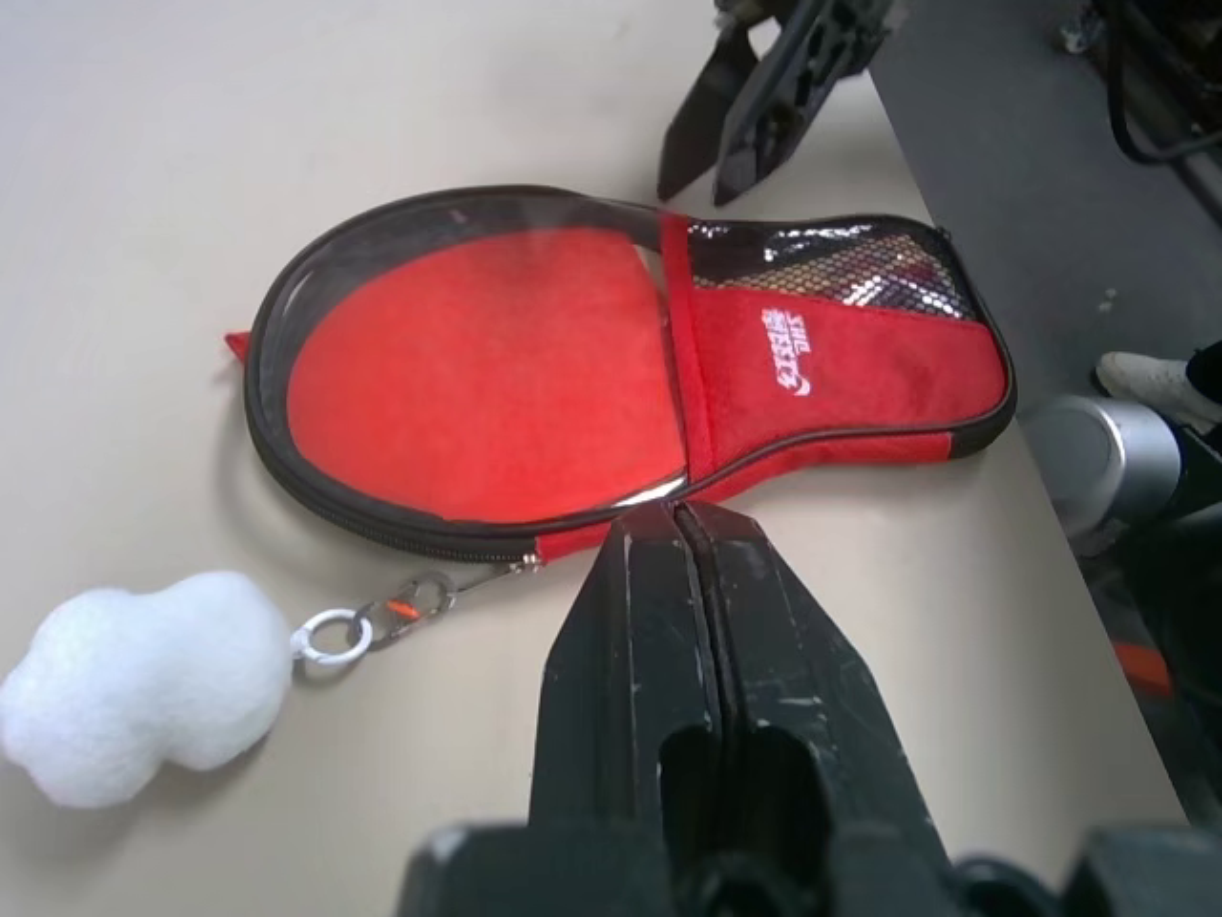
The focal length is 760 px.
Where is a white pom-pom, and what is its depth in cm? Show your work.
Pixel: (128, 682)
Edge pixels: (108, 588), (171, 760)
Span in the image = √((171 − 108)² + (760 − 588)²) = 183 px
True span ≈ 4.6 cm
Distance = focal length × true span / span in the image = 760 × 4.6 / 183 = 19.1 cm
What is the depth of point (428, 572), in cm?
23.8
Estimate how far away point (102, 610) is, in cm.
18.3
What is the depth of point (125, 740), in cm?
17.4
